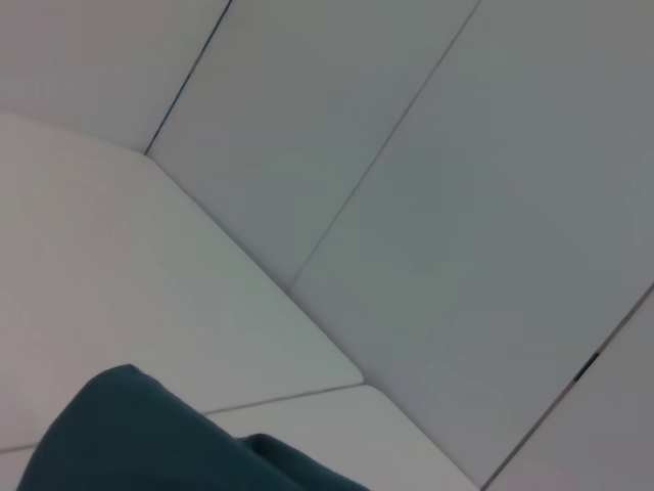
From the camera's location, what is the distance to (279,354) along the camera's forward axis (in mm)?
752

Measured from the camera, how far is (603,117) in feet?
2.41

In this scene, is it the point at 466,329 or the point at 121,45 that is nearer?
the point at 466,329

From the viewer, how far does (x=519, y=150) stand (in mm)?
779

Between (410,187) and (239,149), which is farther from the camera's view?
(239,149)

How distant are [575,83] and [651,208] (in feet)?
0.57

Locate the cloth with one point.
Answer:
[154, 441]

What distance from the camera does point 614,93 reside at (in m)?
0.73

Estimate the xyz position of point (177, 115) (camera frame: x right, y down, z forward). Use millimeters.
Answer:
(-248, -233, 1084)

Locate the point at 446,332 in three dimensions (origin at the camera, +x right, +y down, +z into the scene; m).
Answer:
(0.163, 0.108, 0.807)

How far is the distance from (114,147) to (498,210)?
62.9cm

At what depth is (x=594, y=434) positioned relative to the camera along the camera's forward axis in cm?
70.9

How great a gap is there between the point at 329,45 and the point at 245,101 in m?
0.17

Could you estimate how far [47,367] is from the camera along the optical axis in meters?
0.49

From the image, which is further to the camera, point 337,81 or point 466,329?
point 337,81

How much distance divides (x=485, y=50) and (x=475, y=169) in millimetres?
155

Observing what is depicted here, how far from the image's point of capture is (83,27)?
0.89 m

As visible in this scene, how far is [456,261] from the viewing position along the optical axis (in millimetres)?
808
